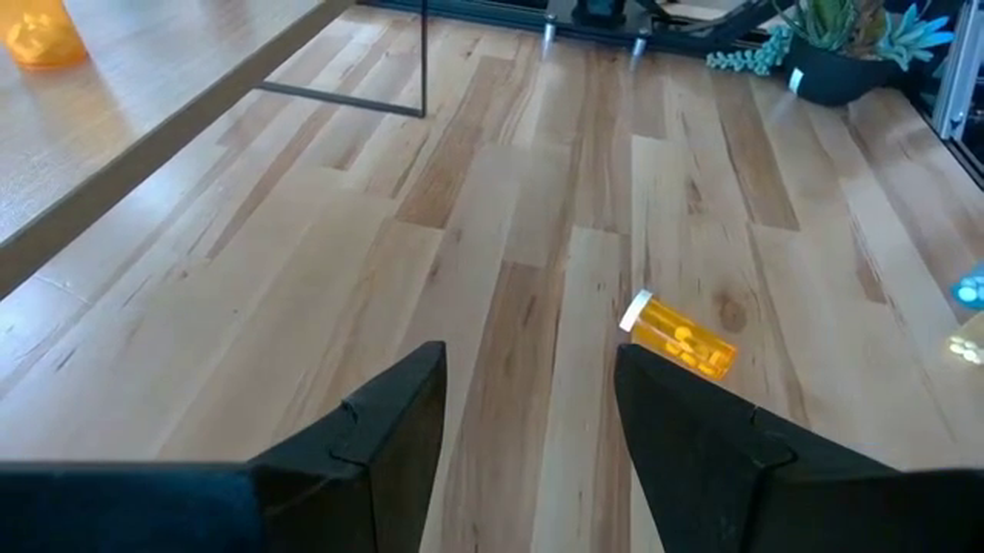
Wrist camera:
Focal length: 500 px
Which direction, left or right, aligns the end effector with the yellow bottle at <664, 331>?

right

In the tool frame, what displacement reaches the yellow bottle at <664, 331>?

3.5 inches right, 2.9 inches down and 6.7 inches forward

